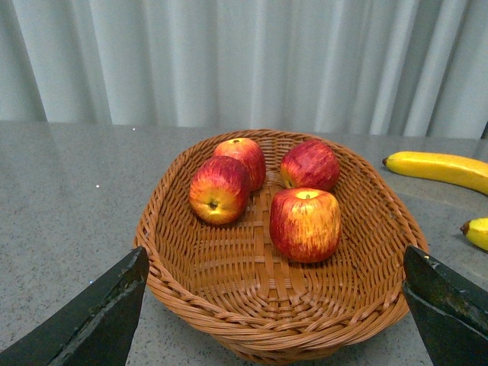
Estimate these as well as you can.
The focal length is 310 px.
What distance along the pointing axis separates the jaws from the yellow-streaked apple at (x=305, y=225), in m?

Looks like 0.132 meters.

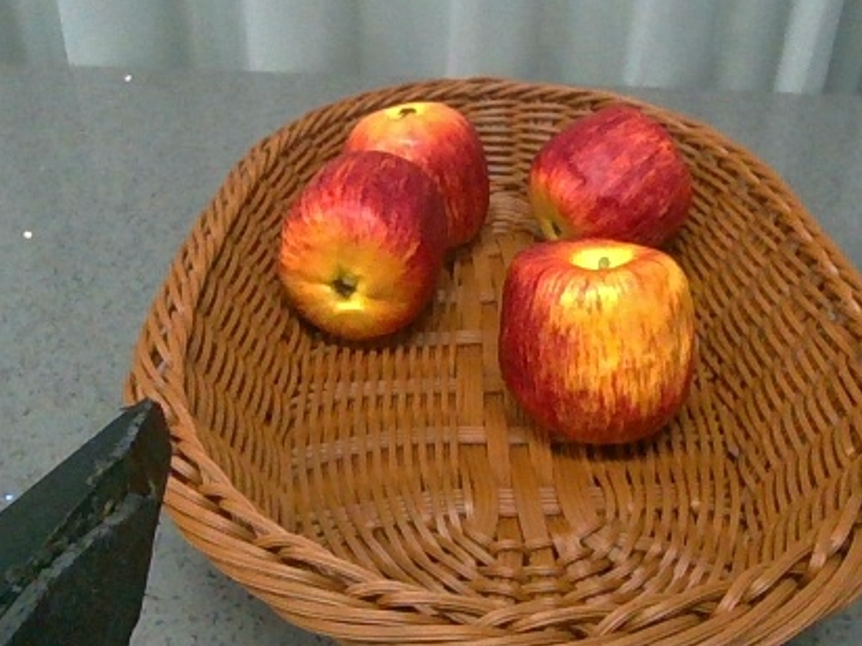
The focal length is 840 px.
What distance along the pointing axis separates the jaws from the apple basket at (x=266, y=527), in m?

Looks like 0.053 meters.

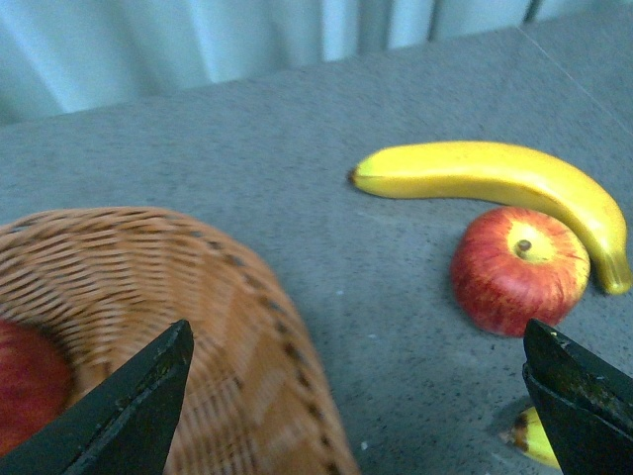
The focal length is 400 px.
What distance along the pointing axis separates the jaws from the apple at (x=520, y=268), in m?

Looks like 0.088 meters.

